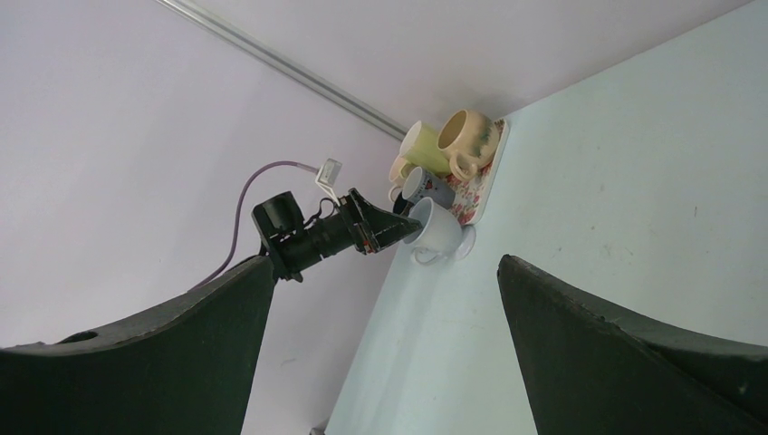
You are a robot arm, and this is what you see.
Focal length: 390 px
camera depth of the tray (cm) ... 71.2
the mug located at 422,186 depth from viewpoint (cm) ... 72.5
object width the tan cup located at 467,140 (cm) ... 10.2
